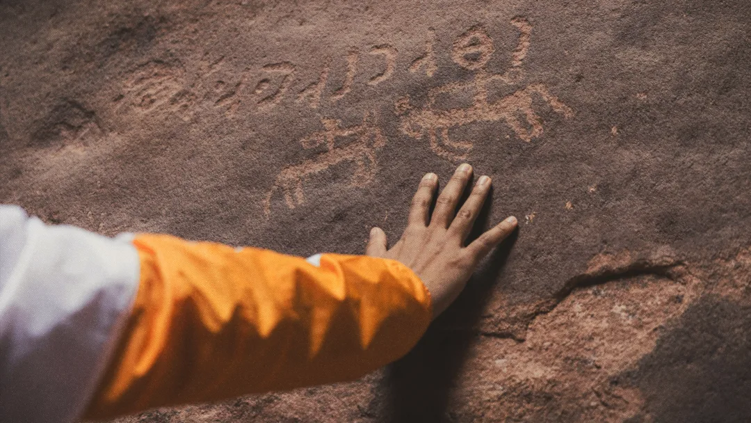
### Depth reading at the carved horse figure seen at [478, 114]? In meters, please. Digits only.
1.25

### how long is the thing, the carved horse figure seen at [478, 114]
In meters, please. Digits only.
0.21

